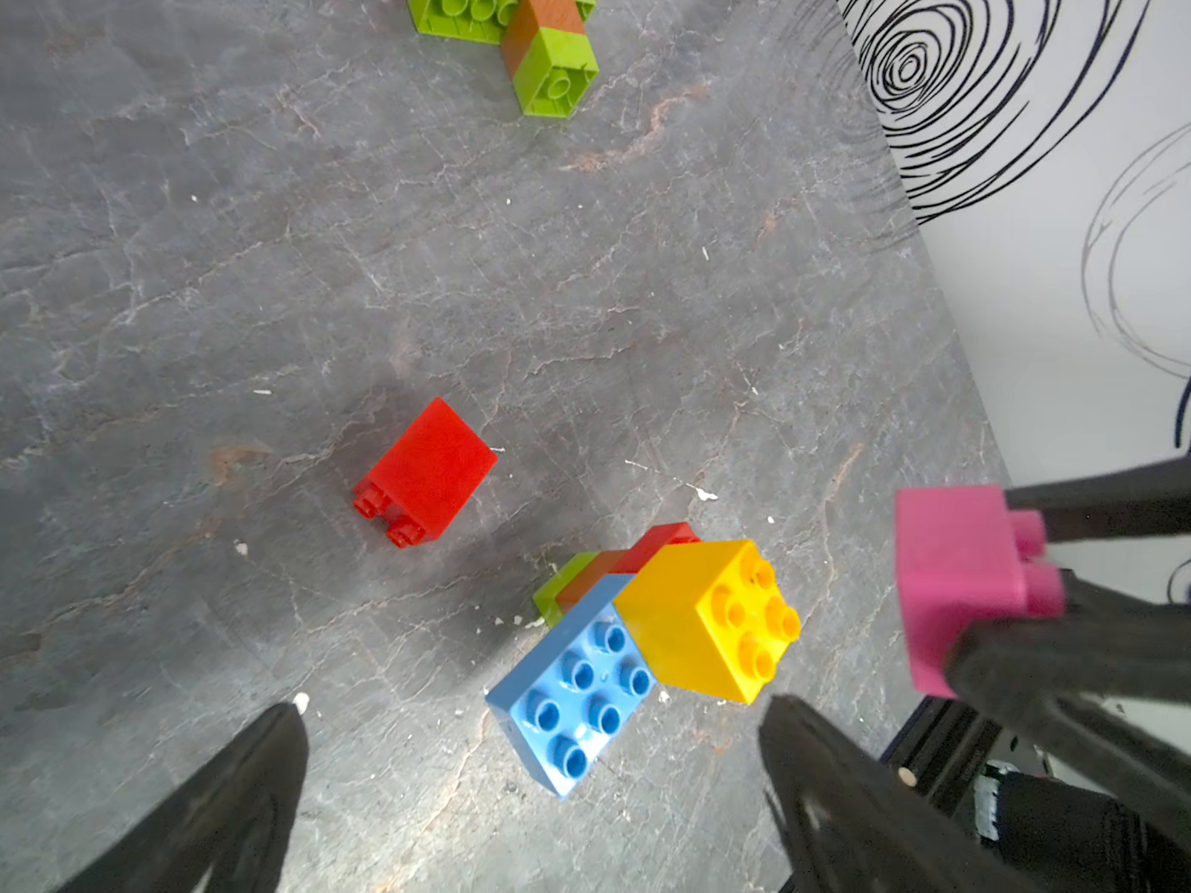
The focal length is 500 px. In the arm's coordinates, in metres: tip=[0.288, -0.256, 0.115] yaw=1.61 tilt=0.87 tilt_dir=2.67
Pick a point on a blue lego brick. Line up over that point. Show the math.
Blue lego brick: at (566, 699)
Spot straight below the gripper: (382, 666)
Error right in the picture ≈ 0.043 m
Error up in the picture ≈ -0.006 m
Picture right, in the arm's axes = (cos(yaw), sin(yaw)) = (cos(1.61), sin(1.61)) = (-0.039, 0.999)
Picture up, in the arm's axes = (-sin(yaw), cos(yaw)) = (-0.999, -0.039)
Move = error right * picture right + error up * picture up = 0.043 * (-0.039, 0.999) + (-0.006) * (-0.999, -0.039) = (0.004, 0.043) m
New position = tip + move = (0.288, -0.256) + (0.004, 0.043) = (0.292, -0.213) m
Distance to move = sqrt(0.004^2 + 0.043^2) = 0.043 m
Lined up before moving (within 0.02 m)? 0.043 >= 0.02, so no
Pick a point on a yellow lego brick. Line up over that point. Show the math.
Yellow lego brick: at (705, 612)
Spot straight below the gripper: (382, 666)
Error right in the picture ≈ 0.064 m
Error up in the picture ≈ 0.020 m
Picture right, in the arm's axes = (cos(yaw), sin(yaw)) = (cos(1.61), sin(1.61)) = (-0.039, 0.999)
Picture up, in the arm's axes = (-sin(yaw), cos(yaw)) = (-0.999, -0.039)
Move = error right * picture right + error up * picture up = 0.064 * (-0.039, 0.999) + 0.020 * (-0.999, -0.039) = (-0.022, 0.063) m
New position = tip + move = (0.288, -0.256) + (-0.022, 0.063) = (0.266, -0.193) m
Distance to move = sqrt((-0.022)^2 + 0.063^2) = 0.067 m
Lined up before moving (within 0.02 m)? 0.067 >= 0.02, so no
